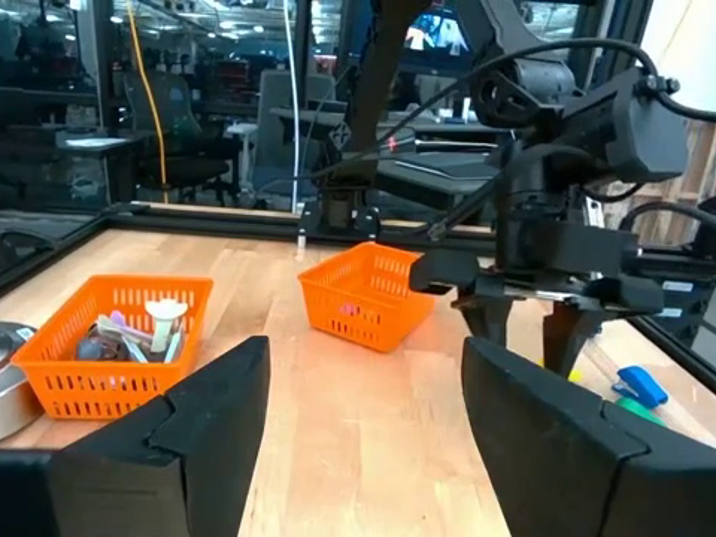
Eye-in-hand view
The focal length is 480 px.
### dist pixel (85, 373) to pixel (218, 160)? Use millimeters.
approx. 2815 millimeters

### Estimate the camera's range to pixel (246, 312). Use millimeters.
approx. 526 millimeters

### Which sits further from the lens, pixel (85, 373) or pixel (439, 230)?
pixel (439, 230)

